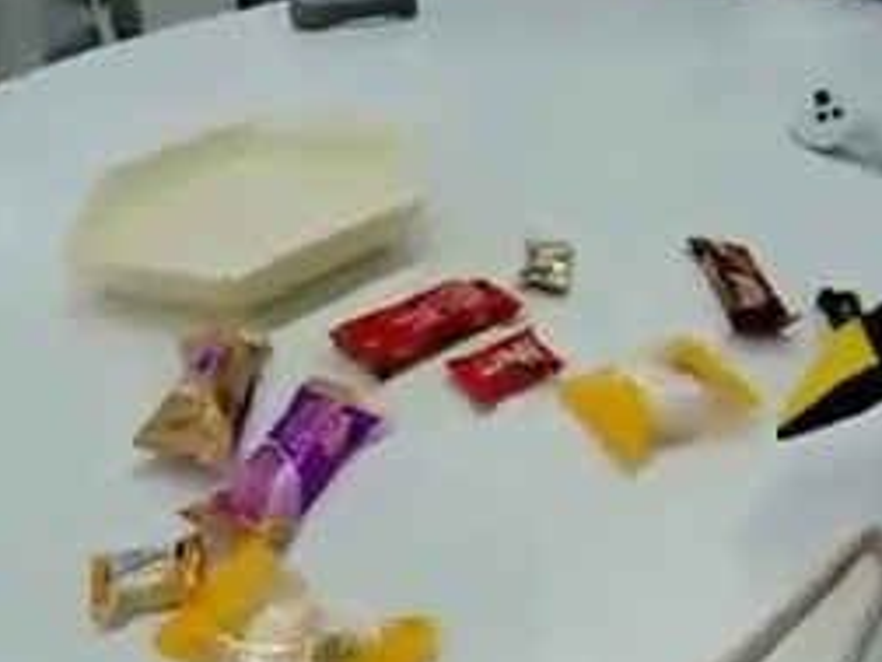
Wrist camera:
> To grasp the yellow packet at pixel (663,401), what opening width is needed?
1.4 inches
